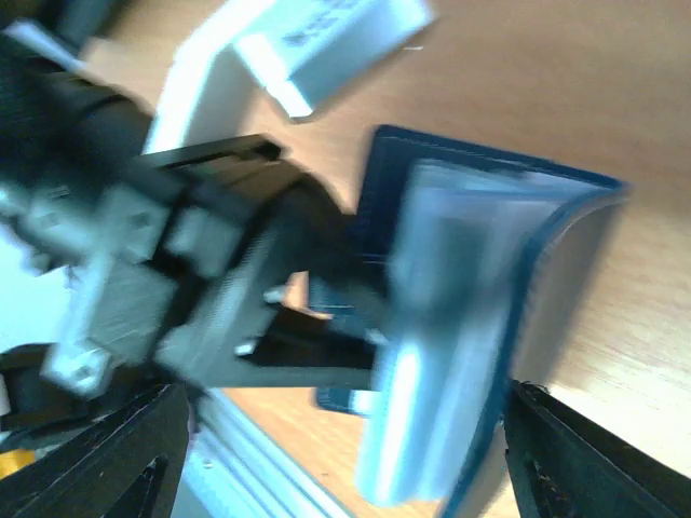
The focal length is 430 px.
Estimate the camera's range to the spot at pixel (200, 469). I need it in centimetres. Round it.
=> 42 centimetres
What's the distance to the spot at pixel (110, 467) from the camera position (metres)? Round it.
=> 0.07 metres
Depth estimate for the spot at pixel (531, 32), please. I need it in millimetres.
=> 167 millimetres
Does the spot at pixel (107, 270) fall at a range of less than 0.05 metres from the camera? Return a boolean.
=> false
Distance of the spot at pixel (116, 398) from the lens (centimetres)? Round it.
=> 40 centimetres
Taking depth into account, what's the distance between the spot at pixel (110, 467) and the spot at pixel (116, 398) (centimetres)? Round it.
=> 40 centimetres
